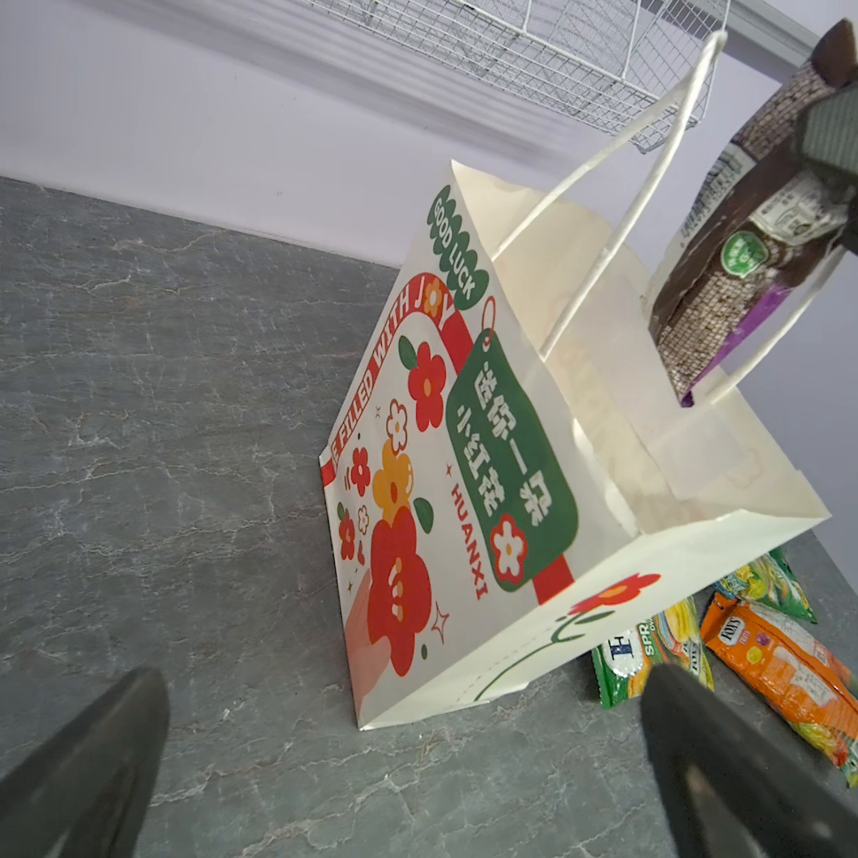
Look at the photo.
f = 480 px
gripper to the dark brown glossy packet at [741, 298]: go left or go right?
right
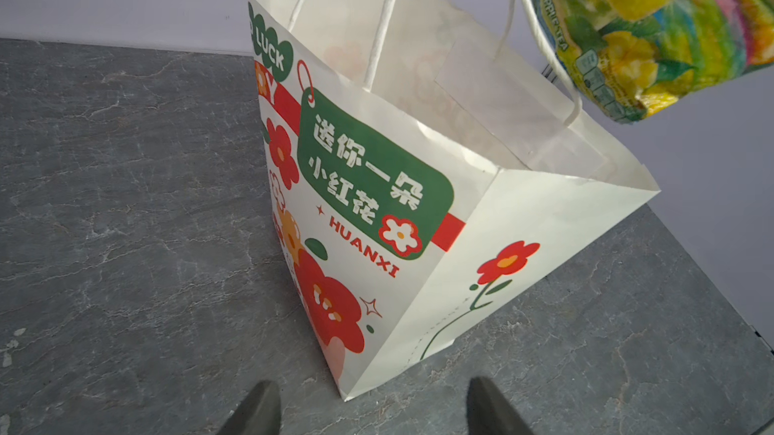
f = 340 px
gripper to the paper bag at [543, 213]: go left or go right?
right
